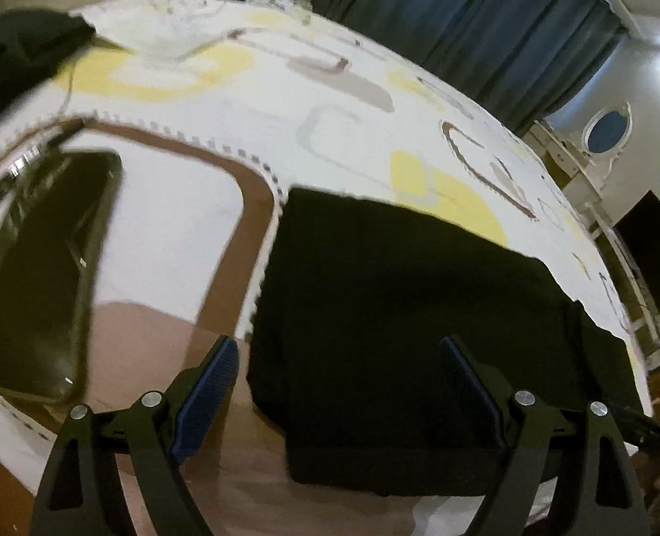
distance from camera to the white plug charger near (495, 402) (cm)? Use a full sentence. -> The camera can't see the white plug charger from here.
Depth-wise, which is further back, pixel (295, 183) or the bed near (251, 101)? Tell me briefly. -> The bed near (251, 101) is further.
What's the z-distance of pixel (343, 178) from the camera (cm)? Tell me briefly. -> Roughly 24.4 centimetres.
How far off is pixel (382, 297) from whoever took this picture (cm)? Tell me briefly. -> 15.1 centimetres from the camera.
